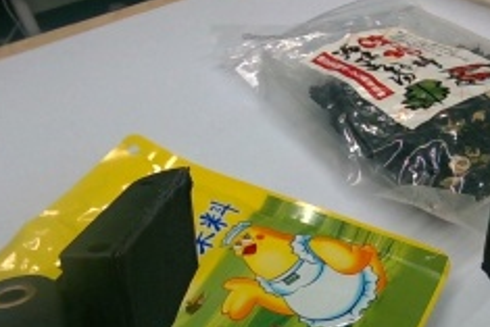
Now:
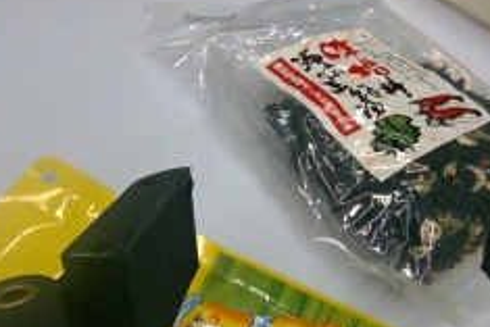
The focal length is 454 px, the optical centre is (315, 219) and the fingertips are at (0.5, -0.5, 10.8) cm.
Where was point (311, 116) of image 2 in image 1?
[349, 88]
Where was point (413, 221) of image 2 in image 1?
[443, 158]
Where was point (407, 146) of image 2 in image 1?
[436, 101]
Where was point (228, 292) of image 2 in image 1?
[273, 220]
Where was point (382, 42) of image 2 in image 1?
[417, 34]
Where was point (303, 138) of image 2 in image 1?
[341, 104]
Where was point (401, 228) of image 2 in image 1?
[431, 164]
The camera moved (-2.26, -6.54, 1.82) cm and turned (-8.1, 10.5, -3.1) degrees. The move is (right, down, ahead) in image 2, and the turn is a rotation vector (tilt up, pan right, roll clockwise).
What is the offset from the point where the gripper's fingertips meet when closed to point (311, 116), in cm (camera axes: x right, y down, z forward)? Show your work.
Same point in image 1: (349, 88)
Lens distortion: small
Without the rotation = (349, 88) rotated by (8.1, -10.5, 3.1) degrees = (274, 14)
Disparity in y = 14 - 116 = -102 px
Pixels from centre = 14 - 219 = -205 px
Depth = (focal length * move down - pixels from centre * move ahead) / disparity = (454 * (-6.54) - (-205) * 1.82) / (-102) = (-2969.16 - (-373.1)) / (-102) = -2596.06 / (-102) = 25.5 cm
Right of the camera = (x - centre x) * depth / focal length = (311 - 315) * 25.5 / 454 = -0.2 cm
Down from the camera = (y - centre y) * depth / focal length = (116 - 219) * 25.5 / 454 = -5.8 cm
Offset = (right, down, depth) - fingertips = (-0.2, -5.8, 25.5) - (0.5, -0.5, 10.8) = (-0.7, -5.3, 14.7) cm
Between the fingers? no
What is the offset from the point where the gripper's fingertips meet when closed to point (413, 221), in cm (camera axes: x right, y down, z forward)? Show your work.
Same point in image 1: (443, 158)
Lens distortion: small
Without the rotation = (443, 158) rotated by (8.1, -10.5, 3.1) degrees = (364, 99)
Disparity in y = 99 - 221 = -122 px
Pixels from centre = 99 - 219 = -120 px
Depth = (focal length * move down - pixels from centre * move ahead) / disparity = (454 * (-6.54) - (-120) * 1.82) / (-122) = (-2969.16 - (-218.4)) / (-122) = -2750.76 / (-122) = 22.5 cm
Right of the camera = (x - centre x) * depth / focal length = (413 - 315) * 22.5 / 454 = 4.9 cm
Down from the camera = (y - centre y) * depth / focal length = (221 - 219) * 22.5 / 454 = 0.1 cm
Offset = (right, down, depth) - fingertips = (4.9, 0.1, 22.5) - (0.5, -0.5, 10.8) = (4.4, 0.6, 11.7) cm
Between the fingers? no
